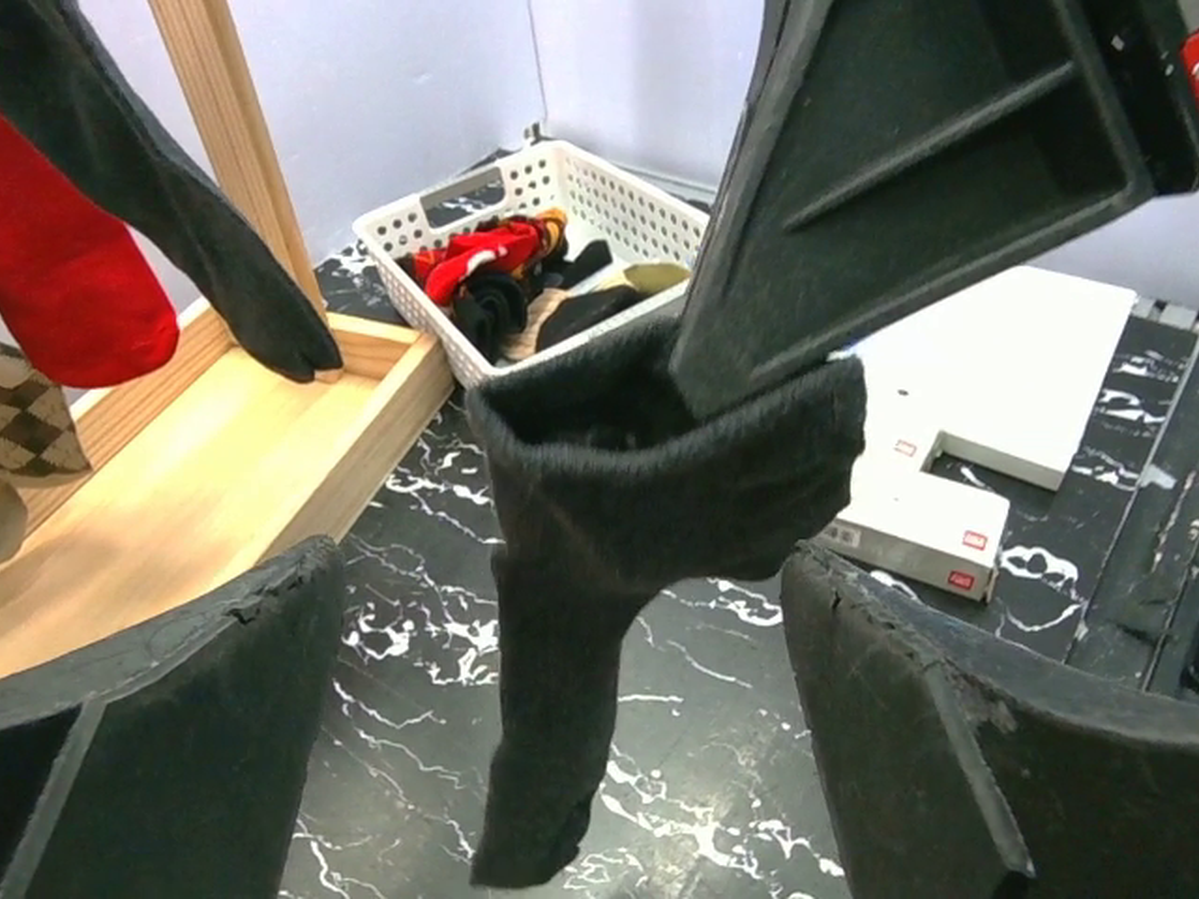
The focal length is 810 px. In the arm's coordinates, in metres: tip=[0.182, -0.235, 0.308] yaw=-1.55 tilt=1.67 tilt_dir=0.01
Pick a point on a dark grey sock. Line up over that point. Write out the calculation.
Dark grey sock: pixel (29, 55)
Where the gripper would land: (560, 553)
Offset right in the image ~ -0.183 m
Offset up in the image ~ 0.200 m
Image right, in the arm's axes = (cos(yaw), sin(yaw)) = (cos(-1.55), sin(-1.55)) = (0.021, -1.000)
Image up, in the arm's axes = (-sin(yaw), cos(yaw)) = (1.000, 0.021)
Move = offset right * image right + offset up * image up = -0.183 * (0.021, -1.000) + 0.200 * (1.000, 0.021) = (0.196, 0.187) m
Target = tip + move = (0.182, -0.235) + (0.196, 0.187) = (0.378, -0.048) m
Length of the move = sqrt(0.196**2 + 0.187**2) = 0.271 m
Lined up already (within 0.02 m)? 0.271 >= 0.02, so no
